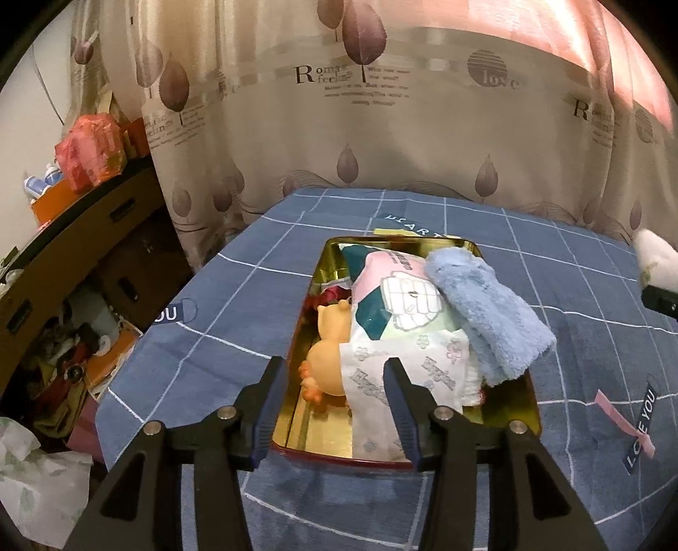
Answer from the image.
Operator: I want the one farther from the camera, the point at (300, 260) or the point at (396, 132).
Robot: point at (396, 132)
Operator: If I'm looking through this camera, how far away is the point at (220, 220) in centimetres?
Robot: 67.8
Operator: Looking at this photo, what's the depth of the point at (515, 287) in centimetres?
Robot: 26.8
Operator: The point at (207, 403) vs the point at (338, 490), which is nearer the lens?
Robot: point at (338, 490)
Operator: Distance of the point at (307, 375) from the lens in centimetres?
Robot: 18.3
